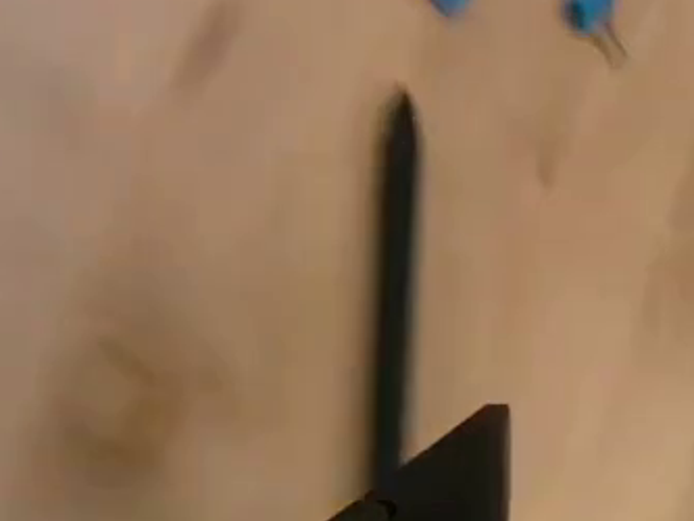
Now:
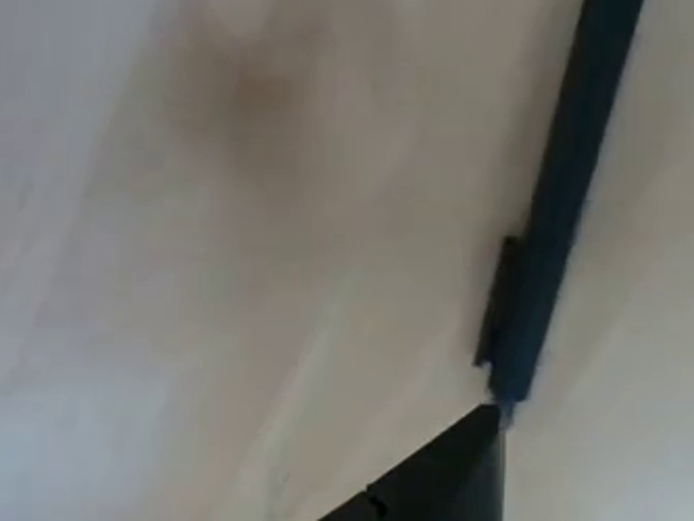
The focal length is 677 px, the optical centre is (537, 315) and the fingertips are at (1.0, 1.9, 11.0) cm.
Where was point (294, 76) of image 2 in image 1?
[156, 437]
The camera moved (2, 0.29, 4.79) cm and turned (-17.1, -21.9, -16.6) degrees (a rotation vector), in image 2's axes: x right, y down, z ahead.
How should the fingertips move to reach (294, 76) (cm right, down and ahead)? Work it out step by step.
Match in image 1: (156, 437)
Lens distortion: small
Corrected for the turn = (156, 437) rotated by (17.1, 21.9, 16.6) degrees = (456, 165)
Parallax in x = 456 − 294 = 162 px
Pixels from centre = 456 − 537 = -81 px
Depth = (focal length × move right − pixels from centre × move ahead) / parallax = (677 × 2 − (-81) × 4.79) / 162 = (1354 − (-387.99)) / 162 = 1741.99 / 162 = 10.8 cm
Right of the camera = (x − centre x) × depth / focal length = (294 − 537) × 10.8 / 677 = -3.9 cm
Down from the camera = (y − centre y) × depth / focal length = (76 − 315) × 10.8 / 677 = -3.8 cm
From the fingertips = (right, down, depth) − fingertips = (-3.9, -3.8, 10.8) − (1.0, 1.9, 11.0) = (-4.9, -5.7, -0.2) cm
Between the fingers? no
